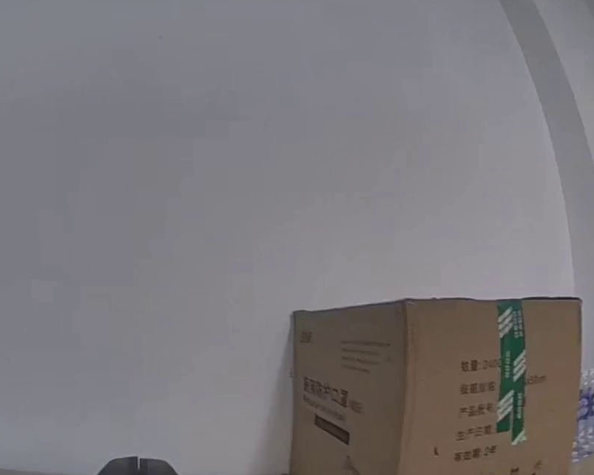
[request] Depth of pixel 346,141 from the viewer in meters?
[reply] Roughly 1.48 metres from the viewpoint.
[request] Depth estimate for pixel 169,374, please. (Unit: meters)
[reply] The camera is 1.11 metres from pixel 169,374.
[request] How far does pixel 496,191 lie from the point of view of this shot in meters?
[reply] Estimated at 1.71 metres.
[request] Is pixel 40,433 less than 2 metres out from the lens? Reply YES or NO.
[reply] YES
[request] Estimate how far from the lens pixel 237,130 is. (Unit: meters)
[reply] Maybe 1.35 metres.
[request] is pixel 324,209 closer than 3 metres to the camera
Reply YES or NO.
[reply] YES
